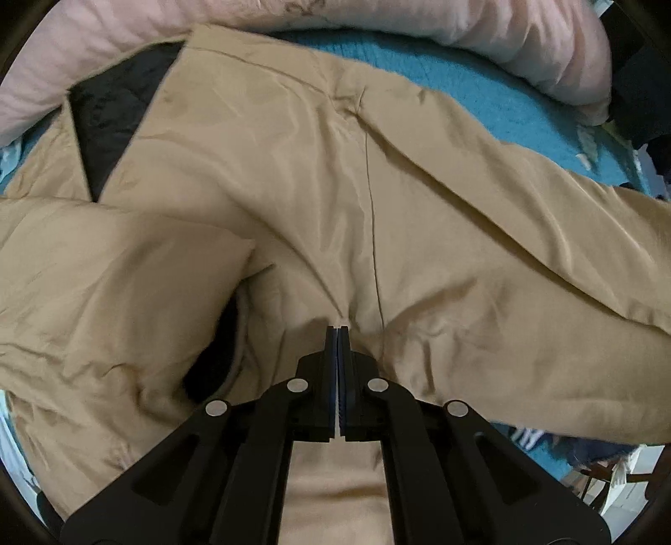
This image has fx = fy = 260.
> Pick the farther one: the teal bedspread at [482, 97] or the tan jacket at [314, 201].
a: the tan jacket
b: the teal bedspread
b
> Which of the point at [339, 224] and the point at [361, 438] is at the greater distance from the camera?
a: the point at [339, 224]
b: the point at [361, 438]
a
> Estimate the camera's range to the point at [461, 285].
a: 14.6 cm
b: 25.6 cm
a
> Estimate how far the teal bedspread at [482, 97] lies from the tan jacket at [314, 201] in the physical scene.
a: 14.8 cm
b: 22.6 cm
b
> depth of the point at [287, 220]
a: 13.8 cm
b: 32.8 cm
c: 21.3 cm
a
> What's the camera's distance to the point at [392, 203]?
a: 14.9 cm
b: 29.4 cm
a
